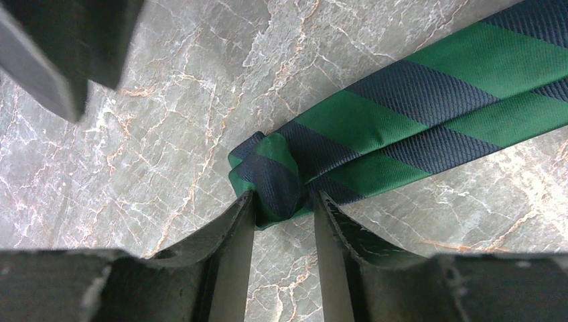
left or right to line up w/ the dark green-and-navy plaid fabric necktie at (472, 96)?
Answer: Right
How far must you still advance to be level with the dark green-and-navy plaid fabric necktie? Report lengths in centimetres.
Answer: 1.0 cm
